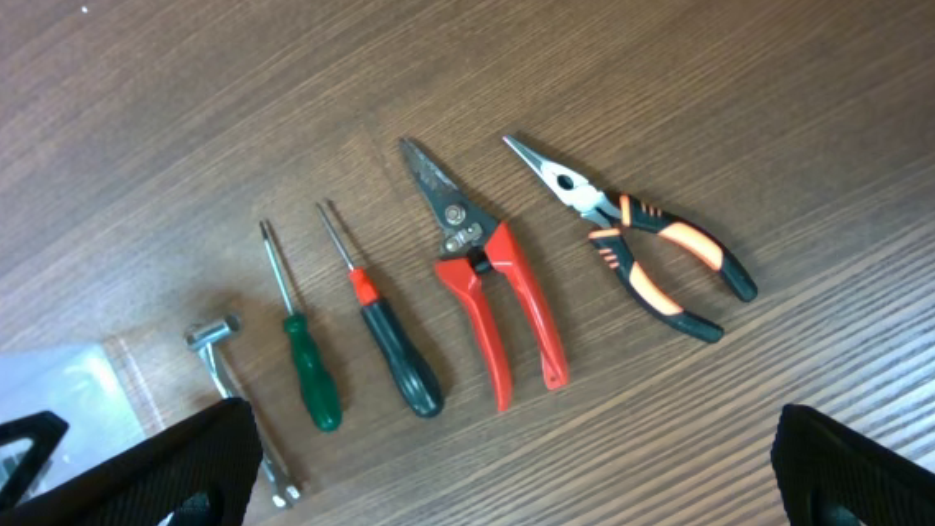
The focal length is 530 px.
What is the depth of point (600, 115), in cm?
31.6
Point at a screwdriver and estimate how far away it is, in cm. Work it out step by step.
Pixel: (314, 378)
Endpoints: (262, 221), (331, 430)
Apparent size = sqrt((331 - 262)^2 + (430 - 221)^2) = 220 px
Actual size ≈ 13.9 cm
Depth = focal length * actual size / apparent size = 530 * 13.9 / 220 = 33.5 cm
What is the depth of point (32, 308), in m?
0.364
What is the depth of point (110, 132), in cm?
35.9
